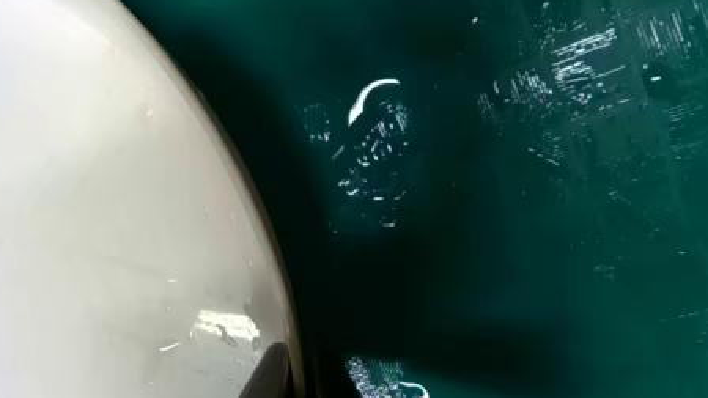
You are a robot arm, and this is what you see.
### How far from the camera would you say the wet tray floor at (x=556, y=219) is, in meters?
0.092 meters

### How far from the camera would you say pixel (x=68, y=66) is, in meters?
0.094 meters

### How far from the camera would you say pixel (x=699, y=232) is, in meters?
0.090 meters

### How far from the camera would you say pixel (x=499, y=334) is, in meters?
0.098 meters

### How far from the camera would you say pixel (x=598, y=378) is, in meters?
0.097 meters

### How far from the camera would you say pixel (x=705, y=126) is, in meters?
0.086 meters

